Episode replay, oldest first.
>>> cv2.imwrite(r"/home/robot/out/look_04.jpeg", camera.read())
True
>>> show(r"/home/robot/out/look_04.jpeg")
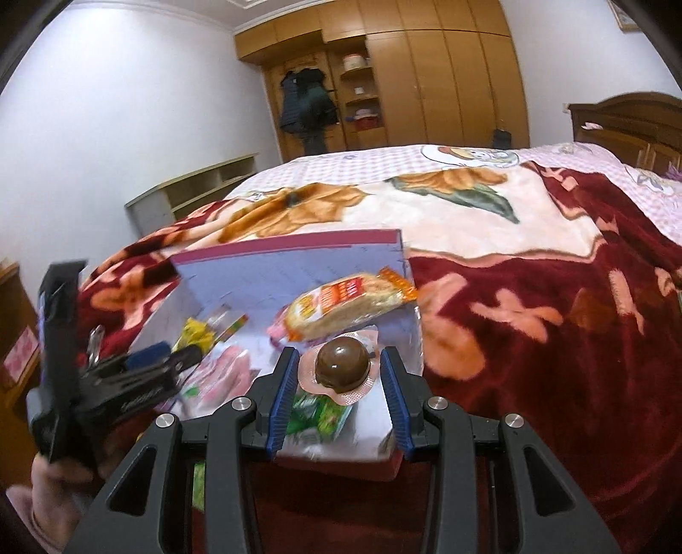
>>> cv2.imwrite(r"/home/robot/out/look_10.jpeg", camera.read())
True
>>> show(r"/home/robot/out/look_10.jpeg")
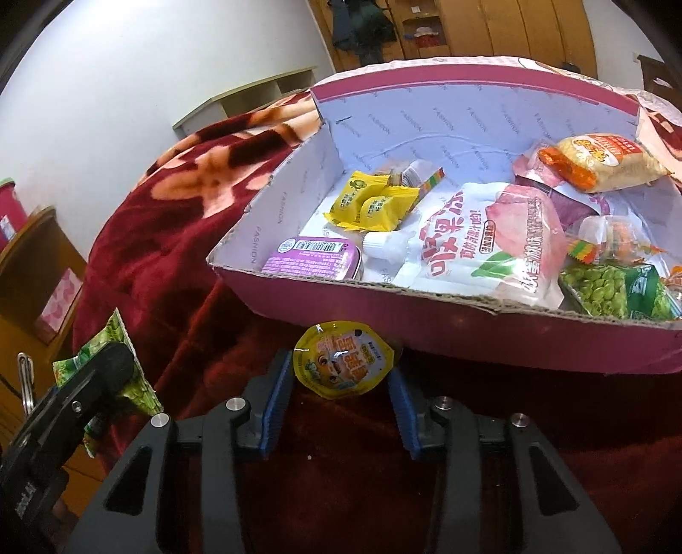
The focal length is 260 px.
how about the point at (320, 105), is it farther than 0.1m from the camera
Yes.
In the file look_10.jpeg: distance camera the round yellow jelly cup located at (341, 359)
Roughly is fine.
The round yellow jelly cup located at (341, 359) appears at a camera distance of 0.11m.
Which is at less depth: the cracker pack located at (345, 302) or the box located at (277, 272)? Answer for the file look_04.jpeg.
Of the two, the cracker pack located at (345, 302) and the box located at (277, 272), the one nearest the camera is the cracker pack.
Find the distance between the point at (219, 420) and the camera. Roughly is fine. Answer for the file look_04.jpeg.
The distance between the lens and the point at (219, 420) is 0.07m.
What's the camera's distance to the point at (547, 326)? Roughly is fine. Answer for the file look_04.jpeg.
The point at (547, 326) appears at a camera distance of 0.17m.
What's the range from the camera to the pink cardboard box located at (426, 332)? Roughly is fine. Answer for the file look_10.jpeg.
Judging by eye, the pink cardboard box located at (426, 332) is 0.09m from the camera.
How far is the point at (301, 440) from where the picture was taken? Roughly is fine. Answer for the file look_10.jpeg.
The camera sees the point at (301, 440) at a depth of 0.10m.
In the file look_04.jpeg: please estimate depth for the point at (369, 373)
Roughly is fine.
The camera is separated from the point at (369, 373) by 0.12m.
